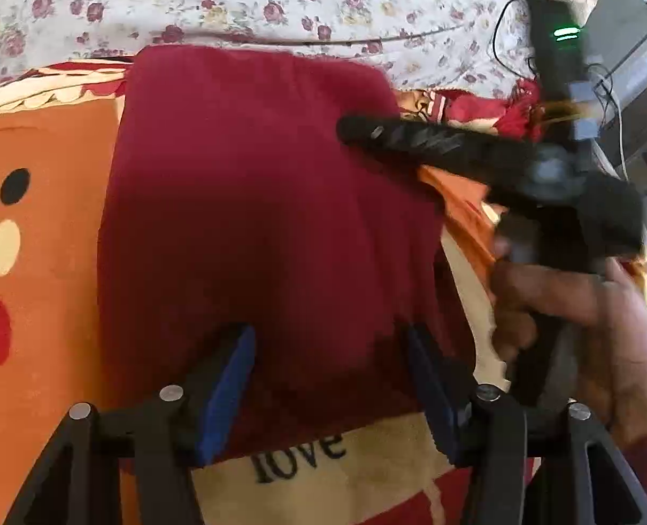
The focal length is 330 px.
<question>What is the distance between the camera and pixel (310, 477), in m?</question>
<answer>Roughly 0.136 m from the viewpoint.</answer>
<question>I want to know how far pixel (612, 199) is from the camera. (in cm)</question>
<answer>8.1 cm, roughly.</answer>
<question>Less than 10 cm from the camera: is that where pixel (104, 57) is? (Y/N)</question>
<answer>N</answer>
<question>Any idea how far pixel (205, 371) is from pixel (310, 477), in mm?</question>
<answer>~93 mm</answer>
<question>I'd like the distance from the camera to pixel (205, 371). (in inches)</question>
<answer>Depth: 3.4 in.</answer>
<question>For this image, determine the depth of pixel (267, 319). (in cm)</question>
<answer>Depth: 12.0 cm.</answer>
